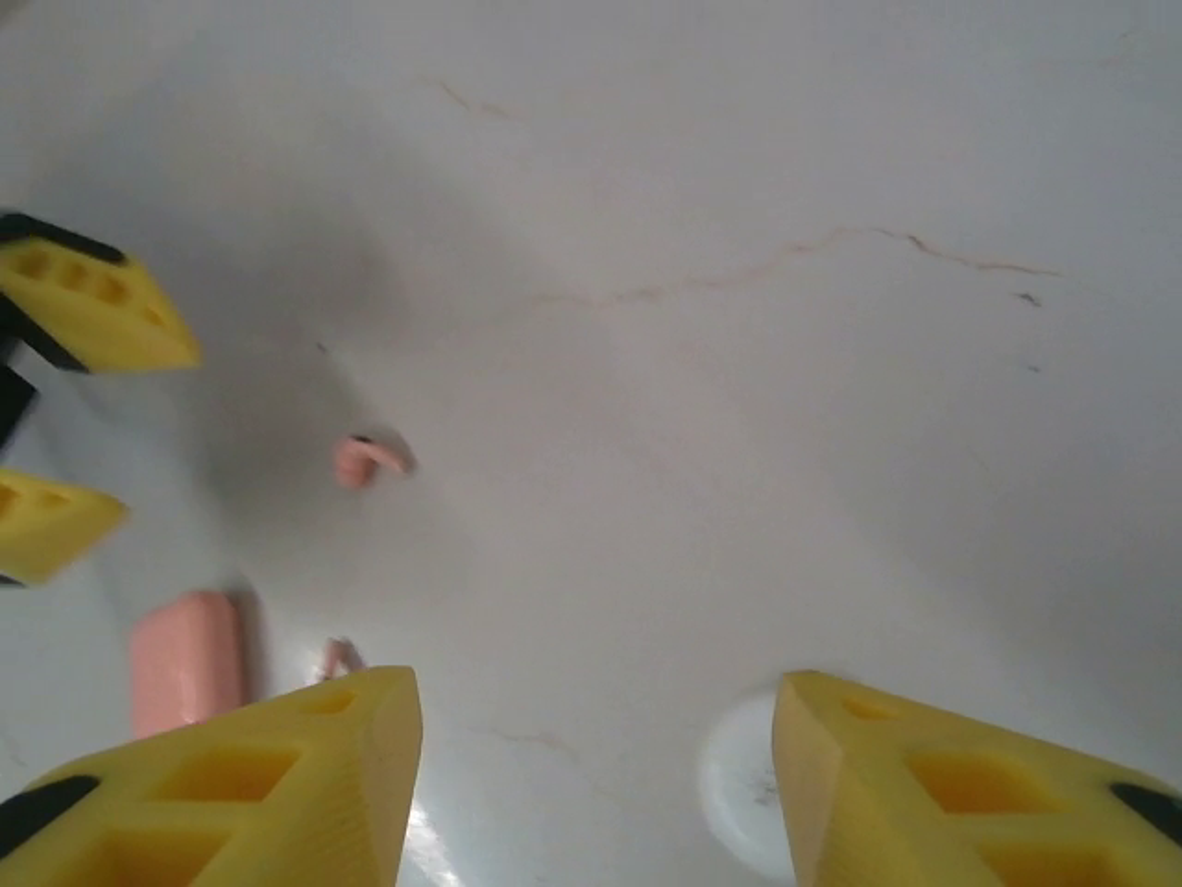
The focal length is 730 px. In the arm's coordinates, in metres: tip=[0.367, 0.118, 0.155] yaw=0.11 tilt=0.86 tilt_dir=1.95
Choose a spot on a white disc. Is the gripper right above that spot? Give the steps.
White disc: at (735, 775)
Going straight down, the gripper lands at: (723, 711)
Error right in the image ~ 0.002 m
Error up in the image ~ -0.016 m
Image right, in the arm's axes = (cos(yaw), sin(yaw)) = (cos(0.11), sin(0.11)) = (0.994, 0.110)
Image up, in the arm's axes = (-sin(yaw), cos(yaw)) = (-0.110, 0.994)
Move = error right * image right + error up * image up = 0.002 * (0.994, 0.110) + (-0.016) * (-0.110, 0.994) = (0.004, -0.016) m
Target = tip + move = (0.367, 0.118) + (0.004, -0.016) = (0.371, 0.102) m
Length of the move = sqrt(0.004**2 + (-0.016)**2) = 0.016 m
Lined up (within 0.02 m)? 0.016 < 0.02, so yes
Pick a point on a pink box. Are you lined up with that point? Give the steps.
Pink box: at (187, 645)
Going straight down, the gripper lands at: (723, 711)
Error right in the image ~ -0.200 m
Error up in the image ~ 0.020 m
Image right, in the arm's axes = (cos(yaw), sin(yaw)) = (cos(0.11), sin(0.11)) = (0.994, 0.110)
Image up, in the arm's axes = (-sin(yaw), cos(yaw)) = (-0.110, 0.994)
Move = error right * image right + error up * image up = -0.200 * (0.994, 0.110) + 0.020 * (-0.110, 0.994) = (-0.201, -0.002) m
Target = tip + move = (0.367, 0.118) + (-0.201, -0.002) = (0.166, 0.116) m
Length of the move = sqrt((-0.201)**2 + (-0.002)**2) = 0.201 m
Lined up (within 0.02 m)? 0.201 >= 0.02, so no
